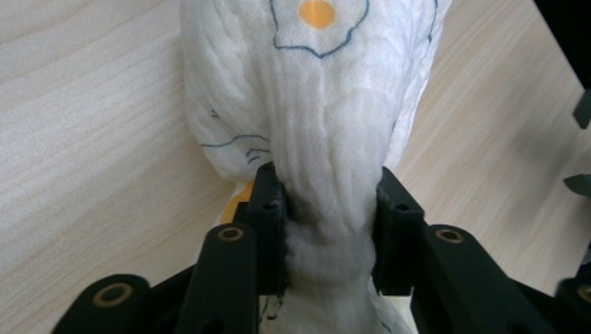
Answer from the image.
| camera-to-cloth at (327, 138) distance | 8.0 cm |
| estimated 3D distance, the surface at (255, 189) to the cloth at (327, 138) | 2.4 cm |
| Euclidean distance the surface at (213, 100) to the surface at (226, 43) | 1.8 cm |
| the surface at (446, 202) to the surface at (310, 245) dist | 17.1 cm |
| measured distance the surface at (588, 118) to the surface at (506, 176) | 14.7 cm |
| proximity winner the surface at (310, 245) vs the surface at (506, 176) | the surface at (310, 245) |
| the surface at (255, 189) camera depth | 8.5 cm |
